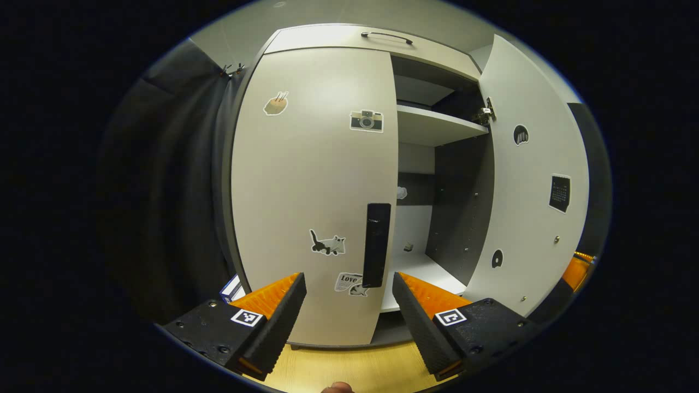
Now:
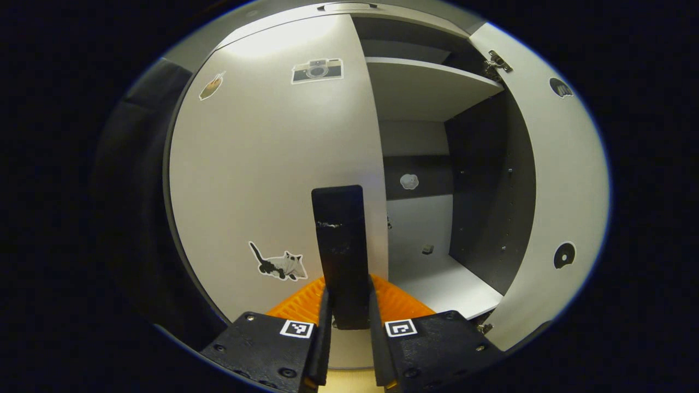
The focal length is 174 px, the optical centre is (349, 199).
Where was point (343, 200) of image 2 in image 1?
[383, 209]
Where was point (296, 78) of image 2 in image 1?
[352, 125]
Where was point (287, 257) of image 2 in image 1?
[335, 239]
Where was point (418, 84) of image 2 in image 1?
[423, 125]
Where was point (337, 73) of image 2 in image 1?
[379, 127]
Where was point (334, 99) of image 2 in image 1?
[376, 147]
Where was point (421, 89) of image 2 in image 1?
[424, 128]
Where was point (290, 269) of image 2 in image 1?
[334, 247]
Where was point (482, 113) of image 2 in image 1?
[466, 147]
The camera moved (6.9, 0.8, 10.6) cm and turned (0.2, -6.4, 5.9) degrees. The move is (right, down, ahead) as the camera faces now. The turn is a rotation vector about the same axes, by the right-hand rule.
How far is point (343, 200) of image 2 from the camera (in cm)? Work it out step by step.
In image 1: (383, 209)
Lens distortion: small
Without the rotation = (383, 209) rotated by (-0.2, 6.4, -5.9) degrees = (405, 205)
Shift in x = 405 - 343 = 62 px
Pixels from centre = 405 - 349 = 56 px
Depth = (focal length * move right - pixels from centre * move ahead) / shift = (174 * 6.9 - 56 * 10.6) / 62 = (1200.6 - 593.6) / 62 = 607 / 62 = 9.8 cm
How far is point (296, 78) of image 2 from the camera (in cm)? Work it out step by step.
In image 1: (352, 125)
Lens distortion: too large to triangulate
Depth by eye ~ 12.3 cm
